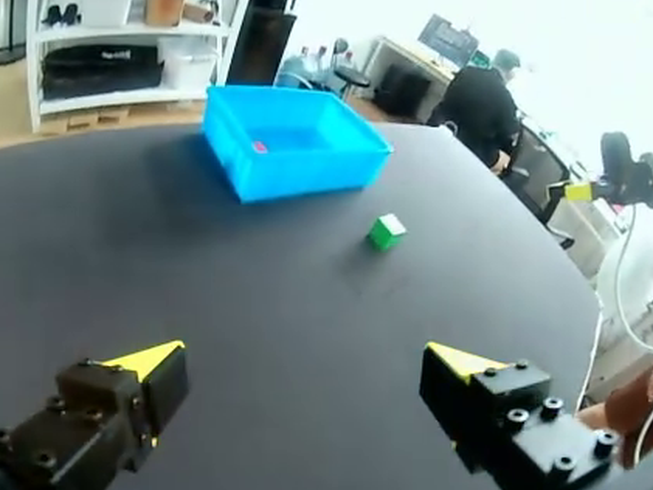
Depth-wise, point (148, 172) or point (348, 11): which comes first?
[1] point (348, 11) [2] point (148, 172)
2
Is point (537, 101) out past 5.1 m from the camera?
[1] No [2] Yes
1
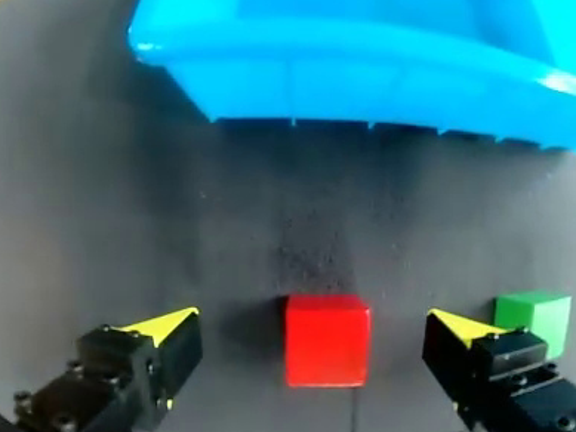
Depth-wise, point (255, 423) or point (533, 311): which comes first?
[1] point (533, 311) [2] point (255, 423)
1
Is point (224, 34) out past 0.03 m from the camera?
[1] No [2] Yes
2
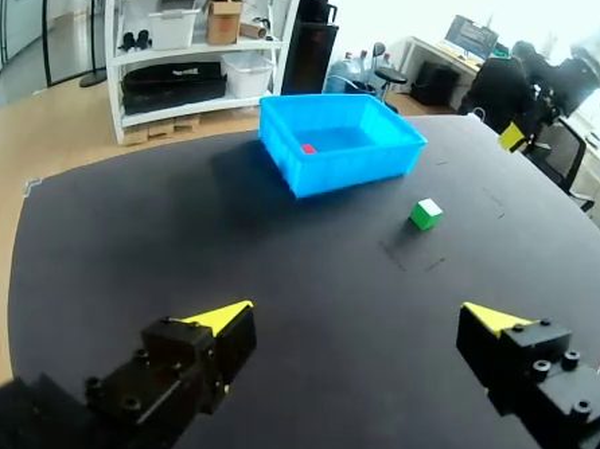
Depth-wise, point (388, 41) or point (170, 131): which comes first?
[1] point (170, 131) [2] point (388, 41)
1
Is point (183, 101) out past 3 m from the camera?
[1] No [2] Yes
1
